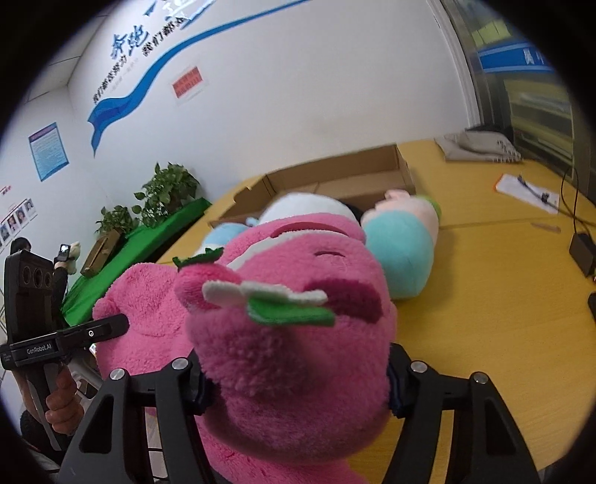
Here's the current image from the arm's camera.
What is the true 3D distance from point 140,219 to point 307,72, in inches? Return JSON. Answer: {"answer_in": 67.9}
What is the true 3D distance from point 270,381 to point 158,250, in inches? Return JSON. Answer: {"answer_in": 53.2}
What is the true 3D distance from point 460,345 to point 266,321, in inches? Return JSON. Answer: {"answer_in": 9.2}
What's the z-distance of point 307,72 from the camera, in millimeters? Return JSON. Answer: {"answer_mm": 821}
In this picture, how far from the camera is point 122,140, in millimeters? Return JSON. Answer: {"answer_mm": 1287}
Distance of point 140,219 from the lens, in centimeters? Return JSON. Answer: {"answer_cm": 162.5}
